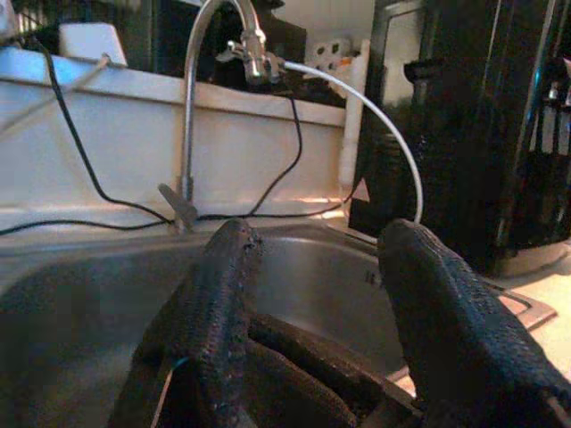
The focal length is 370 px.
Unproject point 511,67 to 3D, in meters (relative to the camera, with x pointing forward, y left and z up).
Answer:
(0.463, -0.289, 0.189)

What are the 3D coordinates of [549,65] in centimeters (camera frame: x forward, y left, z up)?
(44.7, -32.5, 18.5)

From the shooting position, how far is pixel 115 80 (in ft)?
1.589

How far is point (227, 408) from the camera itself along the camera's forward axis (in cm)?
6.0

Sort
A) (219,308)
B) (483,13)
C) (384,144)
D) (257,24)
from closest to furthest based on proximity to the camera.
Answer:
(219,308) < (257,24) < (483,13) < (384,144)

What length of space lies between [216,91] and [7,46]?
261mm

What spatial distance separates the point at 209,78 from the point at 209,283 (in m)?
0.643

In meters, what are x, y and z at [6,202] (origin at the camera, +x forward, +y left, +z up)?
(0.466, 0.367, 0.014)

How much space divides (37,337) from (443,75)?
619 mm

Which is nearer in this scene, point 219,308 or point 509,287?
point 219,308

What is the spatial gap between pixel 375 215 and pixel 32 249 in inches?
20.08

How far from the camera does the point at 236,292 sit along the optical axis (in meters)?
0.071

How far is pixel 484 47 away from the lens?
48.4 centimetres

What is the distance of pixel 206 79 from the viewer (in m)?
0.643

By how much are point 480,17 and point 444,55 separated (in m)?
0.062

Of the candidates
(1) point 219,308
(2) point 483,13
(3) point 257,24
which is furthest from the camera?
(2) point 483,13

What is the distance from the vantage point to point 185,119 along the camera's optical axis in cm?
52.5

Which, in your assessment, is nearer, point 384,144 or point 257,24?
point 257,24

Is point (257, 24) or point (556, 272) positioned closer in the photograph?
point (257, 24)

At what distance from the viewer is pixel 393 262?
0.090m

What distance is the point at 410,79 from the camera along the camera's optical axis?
1.880ft

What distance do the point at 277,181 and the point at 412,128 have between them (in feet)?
0.810

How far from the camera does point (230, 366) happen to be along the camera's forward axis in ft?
0.205
